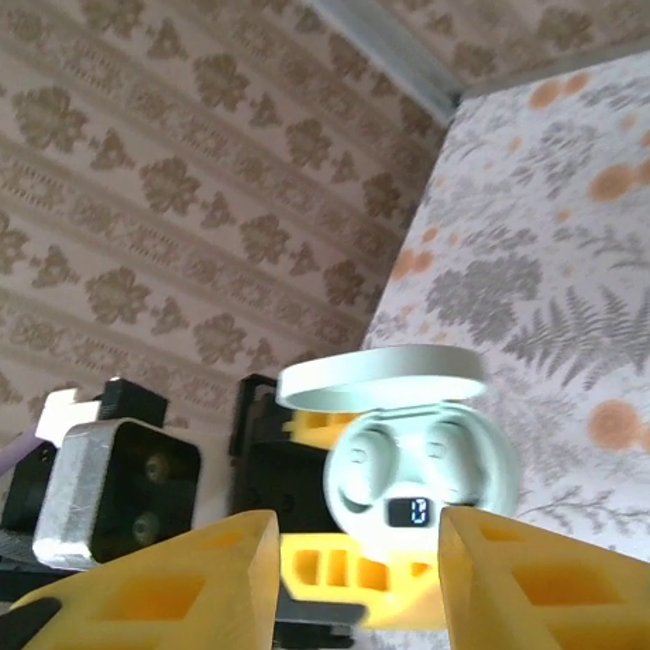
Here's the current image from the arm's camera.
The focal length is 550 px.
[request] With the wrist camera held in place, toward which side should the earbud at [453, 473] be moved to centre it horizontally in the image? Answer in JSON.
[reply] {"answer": "left"}
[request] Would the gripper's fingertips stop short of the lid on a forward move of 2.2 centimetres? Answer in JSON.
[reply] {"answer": true}
